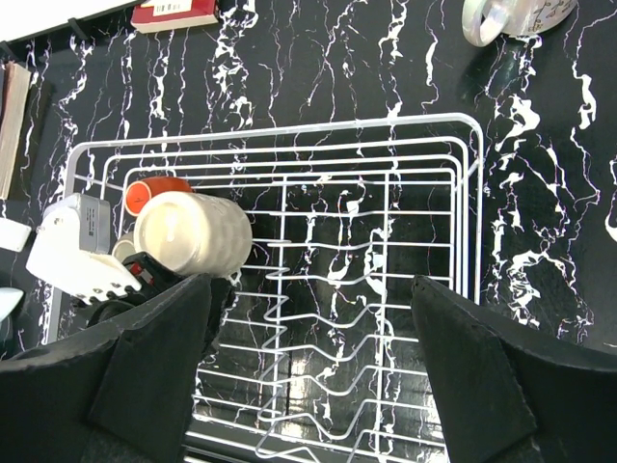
Suppose the image is rotated 180 degrees. Which of the cream mug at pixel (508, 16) or the orange cup would end up nearer the top edge? -> the orange cup
On a mirror-reversed display of this view, which side of the cream mug would the orange cup show up on, right or left? -> right
Would sliding the cream mug a little rightward in the image bring it nearer to the orange cup? -> no
Rotate this image 180 degrees: would the orange cup then appear lower than the cream mug? -> no
